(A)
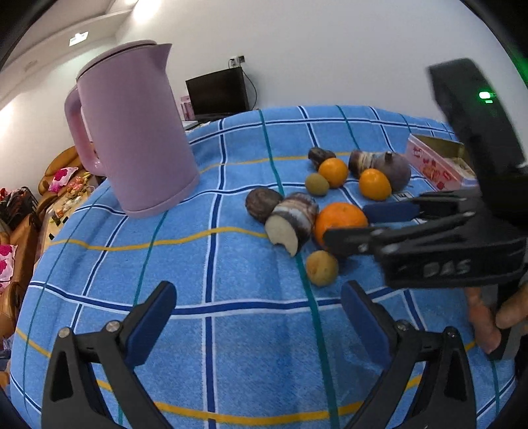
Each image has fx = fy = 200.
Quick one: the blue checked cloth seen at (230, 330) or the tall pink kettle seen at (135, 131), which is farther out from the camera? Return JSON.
{"answer": "tall pink kettle"}
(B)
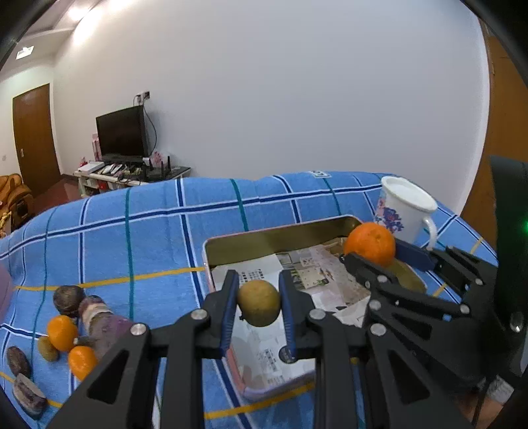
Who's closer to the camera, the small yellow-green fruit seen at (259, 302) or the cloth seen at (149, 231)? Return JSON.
{"answer": "small yellow-green fruit"}
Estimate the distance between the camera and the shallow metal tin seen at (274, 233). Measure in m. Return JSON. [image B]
{"answer_m": 0.227}
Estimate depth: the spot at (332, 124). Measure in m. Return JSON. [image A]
{"answer_m": 0.319}
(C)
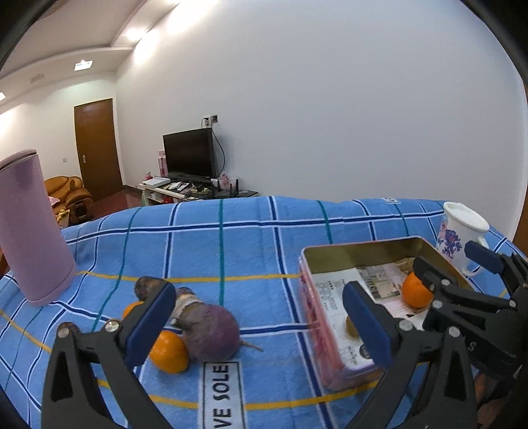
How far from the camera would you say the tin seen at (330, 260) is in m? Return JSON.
{"answer_m": 0.239}
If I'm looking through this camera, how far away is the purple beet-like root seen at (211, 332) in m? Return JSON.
{"answer_m": 0.136}
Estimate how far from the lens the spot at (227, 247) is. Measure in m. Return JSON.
{"answer_m": 0.276}
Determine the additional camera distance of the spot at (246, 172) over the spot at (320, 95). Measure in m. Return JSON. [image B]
{"answer_m": 0.422}
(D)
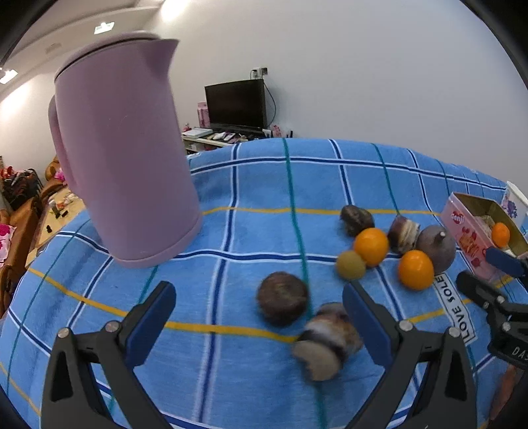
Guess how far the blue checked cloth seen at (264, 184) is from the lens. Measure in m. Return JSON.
{"answer_m": 0.272}
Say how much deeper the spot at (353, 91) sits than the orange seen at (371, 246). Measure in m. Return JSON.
{"answer_m": 0.855}
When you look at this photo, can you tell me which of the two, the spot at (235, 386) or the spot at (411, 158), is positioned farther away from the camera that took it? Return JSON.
{"answer": "spot at (411, 158)"}
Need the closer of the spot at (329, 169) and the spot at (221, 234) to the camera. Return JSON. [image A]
{"answer": "spot at (221, 234)"}
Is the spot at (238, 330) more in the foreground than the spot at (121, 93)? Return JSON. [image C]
{"answer": true}
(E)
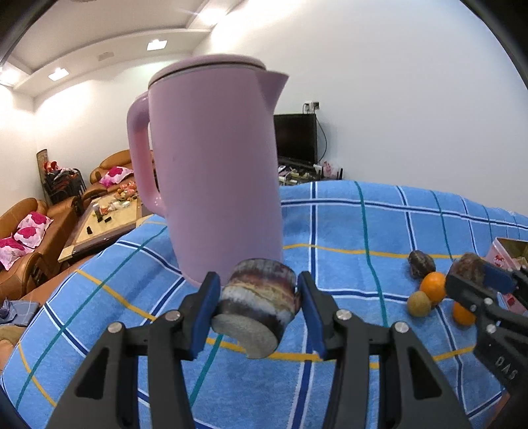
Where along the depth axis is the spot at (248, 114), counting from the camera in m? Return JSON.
{"answer_m": 0.146}
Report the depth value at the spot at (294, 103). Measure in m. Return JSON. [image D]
{"answer_m": 1.368}
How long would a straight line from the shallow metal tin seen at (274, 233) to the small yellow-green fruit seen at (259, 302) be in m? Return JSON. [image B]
{"answer_m": 0.132}
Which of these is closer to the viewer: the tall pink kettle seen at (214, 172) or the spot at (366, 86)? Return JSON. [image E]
{"answer": "tall pink kettle seen at (214, 172)"}
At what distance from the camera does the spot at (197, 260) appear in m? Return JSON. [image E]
{"answer_m": 0.198}
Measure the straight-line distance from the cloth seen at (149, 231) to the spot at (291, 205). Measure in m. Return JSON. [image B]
{"answer_m": 0.199}
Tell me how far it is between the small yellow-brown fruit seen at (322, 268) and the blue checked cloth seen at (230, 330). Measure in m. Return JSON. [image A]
{"answer_m": 0.078}
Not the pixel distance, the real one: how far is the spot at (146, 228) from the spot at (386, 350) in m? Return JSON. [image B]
{"answer_m": 0.264}
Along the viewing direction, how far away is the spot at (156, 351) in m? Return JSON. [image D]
{"answer_m": 0.119}
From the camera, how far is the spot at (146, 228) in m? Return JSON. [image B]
{"answer_m": 0.231}
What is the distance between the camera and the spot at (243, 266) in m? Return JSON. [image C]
{"answer_m": 0.263}
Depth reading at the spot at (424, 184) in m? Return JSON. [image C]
{"answer_m": 0.858}
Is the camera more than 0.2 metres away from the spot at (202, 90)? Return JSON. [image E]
{"answer": false}
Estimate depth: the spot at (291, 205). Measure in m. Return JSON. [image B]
{"answer_m": 0.288}
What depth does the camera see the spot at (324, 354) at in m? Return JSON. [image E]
{"answer_m": 0.062}
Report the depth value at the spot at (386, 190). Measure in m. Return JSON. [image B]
{"answer_m": 0.238}
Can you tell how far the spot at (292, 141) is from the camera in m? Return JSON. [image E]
{"answer_m": 1.732}
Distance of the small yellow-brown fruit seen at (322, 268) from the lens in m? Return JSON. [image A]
{"answer_m": 0.140}
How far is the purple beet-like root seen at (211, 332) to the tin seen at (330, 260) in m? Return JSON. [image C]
{"answer_m": 0.167}
